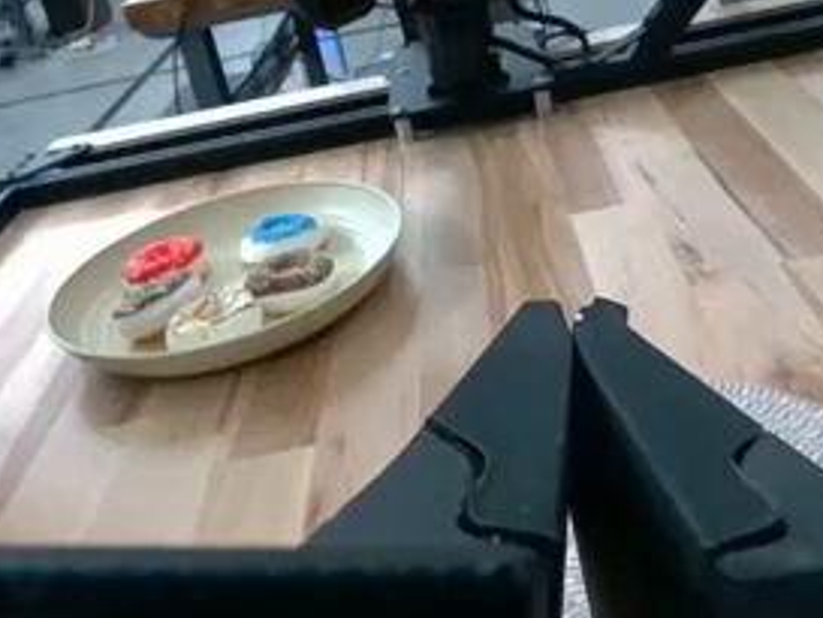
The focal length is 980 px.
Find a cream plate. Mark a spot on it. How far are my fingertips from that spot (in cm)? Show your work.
Where the fingertips would meet: pixel (580, 357), depth ~ 11.0 cm
Cream plate: pixel (351, 209), depth ~ 62.2 cm
Ahead = object depth - fingertip depth = 62.2 - 11.0 = 51.2 cm
Right of the fingertips ~ -9.9 cm
Down from the fingertips ~ -0.5 cm
Total distance = sqrt(ahead**2 + right**2 + down**2) = sqrt(51.2**2 + (-9.9)**2 + (-0.5)**2) = 52.2 cm
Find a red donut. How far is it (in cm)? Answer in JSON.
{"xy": [170, 254], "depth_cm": 57.8}
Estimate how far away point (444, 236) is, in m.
0.59
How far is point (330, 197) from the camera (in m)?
0.64
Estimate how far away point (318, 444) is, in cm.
41.5
